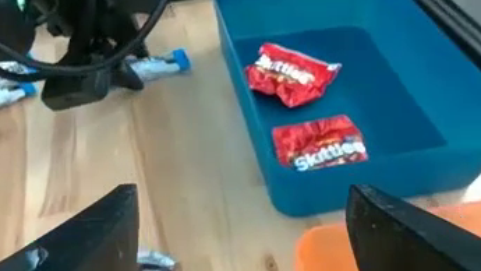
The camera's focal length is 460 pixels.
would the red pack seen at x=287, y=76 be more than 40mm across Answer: Yep
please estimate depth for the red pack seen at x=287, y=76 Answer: 43.3cm
